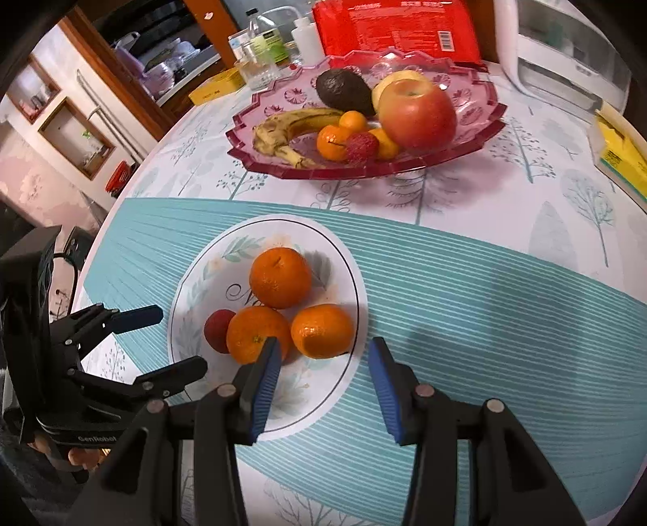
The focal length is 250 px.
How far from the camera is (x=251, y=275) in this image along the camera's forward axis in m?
0.175

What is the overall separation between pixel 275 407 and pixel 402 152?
9.43 inches

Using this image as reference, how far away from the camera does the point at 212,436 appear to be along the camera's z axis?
55 mm

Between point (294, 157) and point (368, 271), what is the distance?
0.350 ft

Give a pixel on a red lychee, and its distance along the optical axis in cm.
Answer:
(218,330), 17.0 cm

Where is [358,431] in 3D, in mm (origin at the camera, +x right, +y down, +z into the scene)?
(23, 103, 143)

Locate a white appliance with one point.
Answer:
(566, 53)

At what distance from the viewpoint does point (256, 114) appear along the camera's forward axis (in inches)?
9.22

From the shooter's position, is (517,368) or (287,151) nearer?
(517,368)

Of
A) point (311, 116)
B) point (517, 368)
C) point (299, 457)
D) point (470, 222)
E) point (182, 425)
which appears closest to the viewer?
point (182, 425)

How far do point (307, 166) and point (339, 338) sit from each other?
0.411 feet

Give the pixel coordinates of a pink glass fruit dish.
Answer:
[477,121]

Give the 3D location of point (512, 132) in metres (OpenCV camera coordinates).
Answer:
(0.231, -0.178, 0.195)

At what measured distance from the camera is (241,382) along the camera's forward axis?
0.278 feet

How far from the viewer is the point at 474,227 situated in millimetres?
172

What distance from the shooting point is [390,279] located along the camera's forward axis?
0.586ft

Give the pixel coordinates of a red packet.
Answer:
(396, 28)

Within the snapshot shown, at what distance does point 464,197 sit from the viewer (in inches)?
7.28

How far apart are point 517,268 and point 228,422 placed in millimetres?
207

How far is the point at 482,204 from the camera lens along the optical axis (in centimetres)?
17.7

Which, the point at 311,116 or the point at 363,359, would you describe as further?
the point at 311,116
